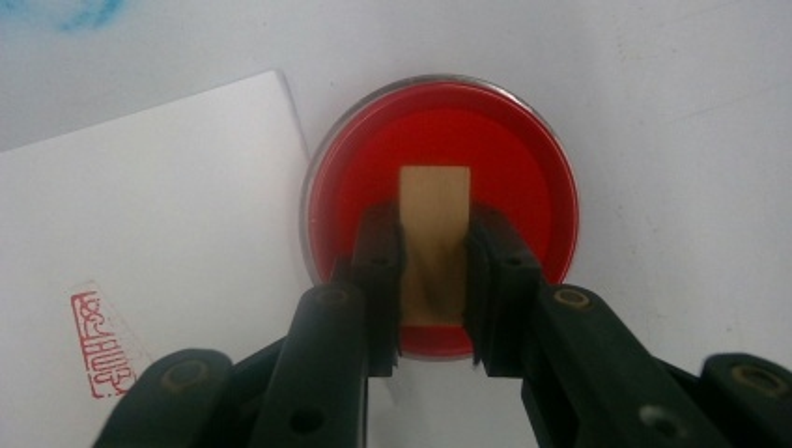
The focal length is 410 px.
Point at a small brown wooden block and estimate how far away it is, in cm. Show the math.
Pixel: (432, 185)
Opposite edges: (435, 167), (435, 323)
Apparent size = 323 - 167 = 156 px
Actual size ≈ 3.5 cm
Distance from the camera = focal length · actual size / apparent size = 410 · 3.5 / 156 = 9.2 cm
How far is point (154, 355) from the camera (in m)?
0.121
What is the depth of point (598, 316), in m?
0.067
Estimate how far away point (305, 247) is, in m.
0.122
